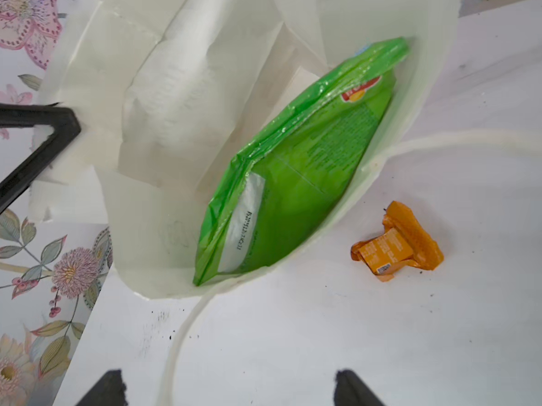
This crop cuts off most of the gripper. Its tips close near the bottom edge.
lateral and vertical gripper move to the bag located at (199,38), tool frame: Left by 2.2 cm, up by 9.5 cm
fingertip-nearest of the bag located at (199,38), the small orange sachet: The bag
